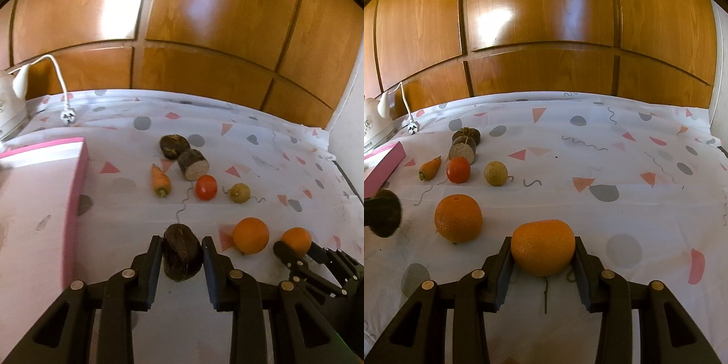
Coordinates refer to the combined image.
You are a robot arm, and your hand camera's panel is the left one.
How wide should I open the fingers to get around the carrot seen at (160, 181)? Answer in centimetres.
Around 2.3 centimetres, I'd say.
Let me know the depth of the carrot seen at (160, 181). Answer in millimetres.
Roughly 191 millimetres from the viewpoint.
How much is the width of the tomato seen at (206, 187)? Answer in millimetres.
27 millimetres
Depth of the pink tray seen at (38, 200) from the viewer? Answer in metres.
About 0.150 metres.
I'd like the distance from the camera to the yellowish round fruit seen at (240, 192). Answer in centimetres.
20.4 centimetres or so.
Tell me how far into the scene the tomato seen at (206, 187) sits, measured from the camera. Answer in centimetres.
19.4 centimetres, roughly.
